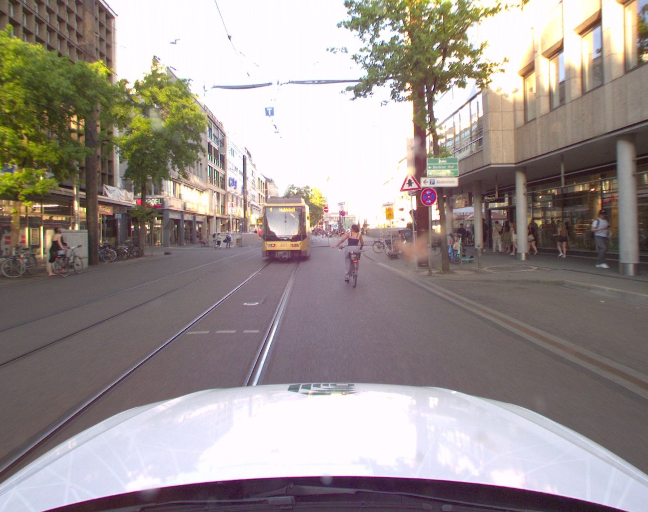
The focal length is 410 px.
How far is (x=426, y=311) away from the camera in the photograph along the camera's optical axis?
782cm

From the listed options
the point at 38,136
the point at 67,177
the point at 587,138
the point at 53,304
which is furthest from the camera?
the point at 67,177

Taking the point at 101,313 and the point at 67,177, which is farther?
the point at 67,177

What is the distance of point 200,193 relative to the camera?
2151 inches

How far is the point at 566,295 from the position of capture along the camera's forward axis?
9.18m

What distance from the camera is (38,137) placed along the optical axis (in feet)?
51.7

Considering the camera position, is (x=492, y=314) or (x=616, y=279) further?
(x=616, y=279)

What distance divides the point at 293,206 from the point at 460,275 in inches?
381

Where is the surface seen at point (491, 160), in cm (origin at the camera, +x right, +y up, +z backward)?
(673, 383, -1628)

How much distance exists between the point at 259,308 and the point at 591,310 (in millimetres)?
6220

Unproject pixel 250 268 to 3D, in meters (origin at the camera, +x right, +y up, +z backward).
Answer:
(-3.19, -0.49, -17.47)

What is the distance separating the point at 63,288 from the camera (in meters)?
11.6

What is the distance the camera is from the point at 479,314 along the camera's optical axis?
7.60 meters

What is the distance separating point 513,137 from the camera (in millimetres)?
16214

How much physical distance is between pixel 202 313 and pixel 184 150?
17.8 meters

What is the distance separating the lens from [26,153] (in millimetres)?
13640

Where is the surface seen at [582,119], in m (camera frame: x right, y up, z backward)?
(7.80, 4.11, -12.22)

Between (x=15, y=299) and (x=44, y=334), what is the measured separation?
4.43 meters

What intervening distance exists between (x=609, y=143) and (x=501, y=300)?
7222 millimetres

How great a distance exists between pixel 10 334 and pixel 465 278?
1075 centimetres

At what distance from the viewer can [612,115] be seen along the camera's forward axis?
10994 mm

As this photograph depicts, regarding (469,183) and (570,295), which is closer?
(570,295)

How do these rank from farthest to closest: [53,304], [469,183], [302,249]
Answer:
1. [469,183]
2. [302,249]
3. [53,304]
